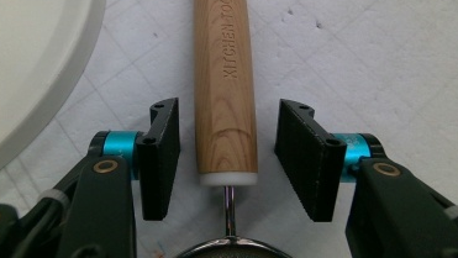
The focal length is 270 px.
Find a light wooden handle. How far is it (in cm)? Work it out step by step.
Position in the image: (224, 73)
Edges: (195, 74), (252, 72)
Apparent size = √((252 - 195)² + (74 - 72)²) = 57 px
Actual size ≈ 1.9 cm
Distance = focal length · actual size / apparent size = 270 · 1.9 / 57 = 9.0 cm
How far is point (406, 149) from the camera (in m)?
0.109
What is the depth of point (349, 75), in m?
0.118
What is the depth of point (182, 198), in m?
0.103
